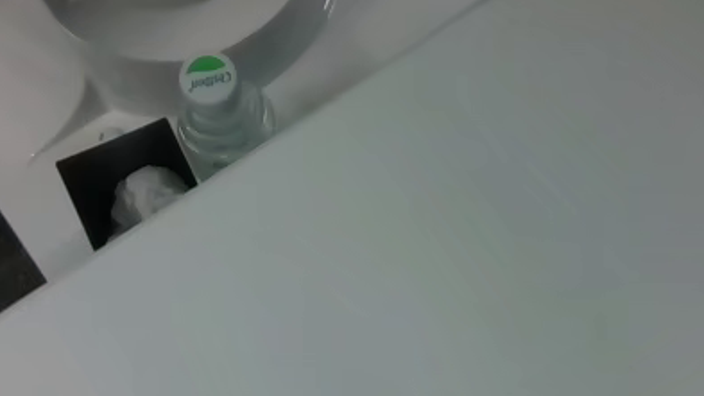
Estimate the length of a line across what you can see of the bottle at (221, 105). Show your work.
Physical size ≈ 5.1 cm
Edge pixels: (178, 132), (255, 85)
Size in pixels = √((255 - 178)² + (132 - 85)²) = 90 px
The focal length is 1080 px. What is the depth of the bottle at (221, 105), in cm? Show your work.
Distance from the camera = focal length × physical size / size in pixels = 1080 × 5.1 / 90 = 61.2 cm
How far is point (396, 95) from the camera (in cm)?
23.9
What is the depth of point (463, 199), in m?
0.236
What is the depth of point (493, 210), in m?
0.236
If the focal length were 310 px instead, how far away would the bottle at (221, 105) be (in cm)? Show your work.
Distance from the camera = focal length × physical size / size in pixels = 310 × 5.1 / 90 = 17.6 cm
